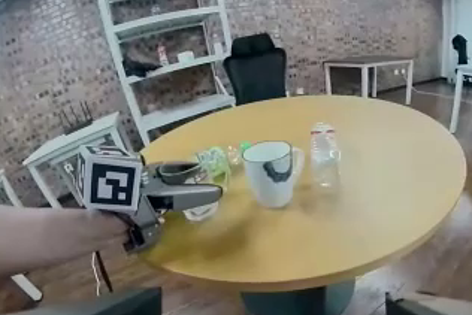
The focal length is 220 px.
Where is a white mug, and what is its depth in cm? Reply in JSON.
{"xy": [274, 164], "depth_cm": 31.8}
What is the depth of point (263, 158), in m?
0.349
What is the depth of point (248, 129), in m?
0.757
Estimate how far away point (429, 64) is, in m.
4.247
